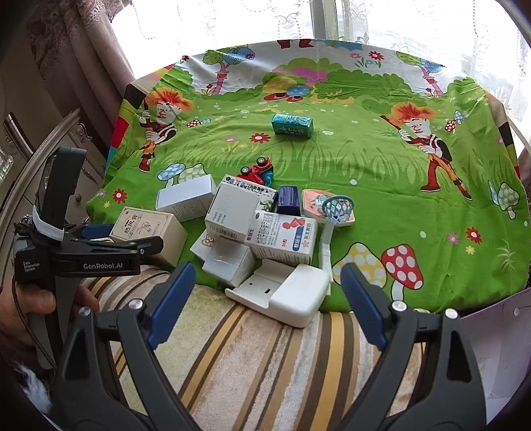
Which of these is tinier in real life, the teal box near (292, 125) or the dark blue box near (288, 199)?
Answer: dark blue box
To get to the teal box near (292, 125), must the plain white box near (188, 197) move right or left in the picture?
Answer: right
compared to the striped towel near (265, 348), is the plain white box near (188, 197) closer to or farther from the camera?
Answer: farther
